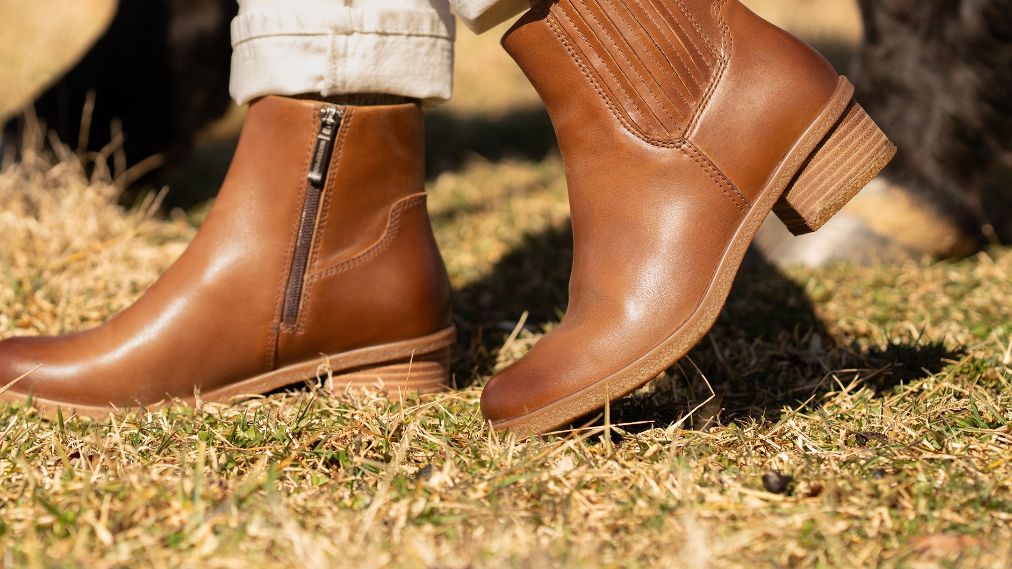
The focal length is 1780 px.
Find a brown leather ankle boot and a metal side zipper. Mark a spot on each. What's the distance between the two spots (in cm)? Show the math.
Brown leather ankle boot: at (667, 162), depth ≈ 94.8 cm
Metal side zipper: at (310, 207), depth ≈ 102.5 cm
Difference across the image ≈ 19.9 cm
Depth difference = 102.5 - 94.8 = 7.7 cm
Straight-line distance = √(difference across the image² + depth difference²) = √(19.9² + 7.7²) = 21.3 cm
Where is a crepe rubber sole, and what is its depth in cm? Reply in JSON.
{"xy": [334, 370], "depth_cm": 104.8}
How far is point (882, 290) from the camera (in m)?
1.216
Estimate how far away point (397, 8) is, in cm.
101.2
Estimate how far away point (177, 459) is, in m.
0.945
